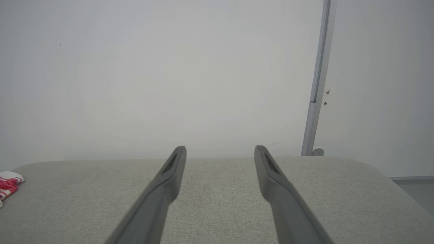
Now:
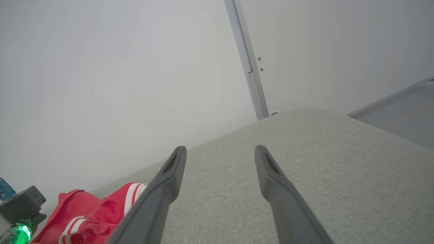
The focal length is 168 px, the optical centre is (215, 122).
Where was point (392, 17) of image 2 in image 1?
out of view
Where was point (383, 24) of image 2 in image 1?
out of view
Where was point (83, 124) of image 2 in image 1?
[141, 96]
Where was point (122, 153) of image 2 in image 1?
[164, 133]
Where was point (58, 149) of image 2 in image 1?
[112, 110]
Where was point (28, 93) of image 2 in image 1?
[105, 52]
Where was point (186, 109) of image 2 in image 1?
[236, 117]
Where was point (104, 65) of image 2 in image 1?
[180, 50]
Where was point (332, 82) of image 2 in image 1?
[391, 142]
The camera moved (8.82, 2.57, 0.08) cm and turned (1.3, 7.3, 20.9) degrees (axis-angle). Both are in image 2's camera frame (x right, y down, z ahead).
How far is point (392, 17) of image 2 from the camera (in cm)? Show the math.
In image 1: out of view, so can't triangulate
Estimated depth ≈ 63.3 cm
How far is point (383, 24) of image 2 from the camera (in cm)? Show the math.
In image 1: out of view, so can't triangulate
Estimated depth ≈ 64.1 cm
